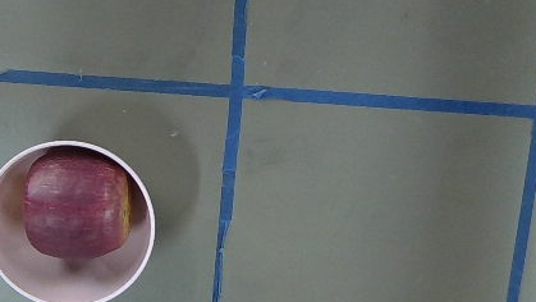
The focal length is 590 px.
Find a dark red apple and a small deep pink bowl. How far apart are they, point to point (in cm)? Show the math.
Dark red apple: at (77, 190), depth ≈ 39.7 cm
Small deep pink bowl: at (54, 282), depth ≈ 43.7 cm
Difference across the image ≈ 7.6 cm
Depth difference = 43.7 − 39.7 = 4.0 cm
Distance = √(difference across the image² + depth difference²) = √(7.6² + 4.0²) = 8.6 cm
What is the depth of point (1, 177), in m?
0.41
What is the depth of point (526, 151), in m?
0.46
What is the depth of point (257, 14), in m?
0.44
